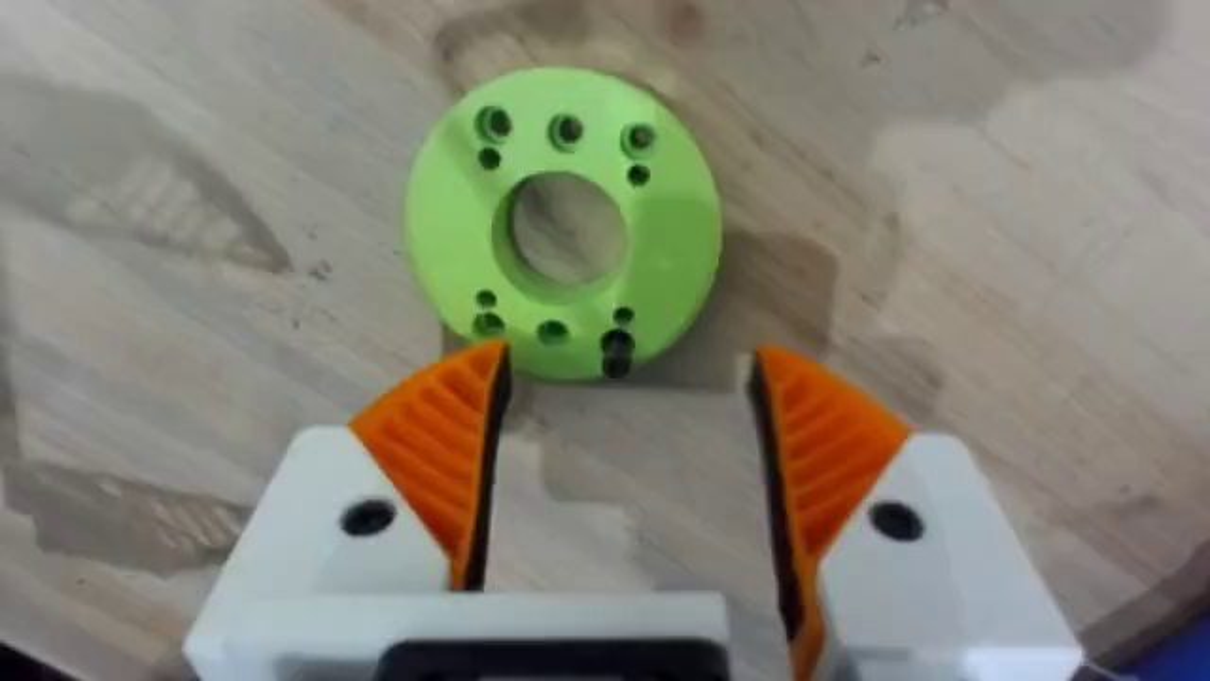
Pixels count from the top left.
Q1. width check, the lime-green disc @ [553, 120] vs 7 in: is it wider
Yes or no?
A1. No.

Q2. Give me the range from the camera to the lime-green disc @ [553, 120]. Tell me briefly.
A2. Approximately 7.2 in.

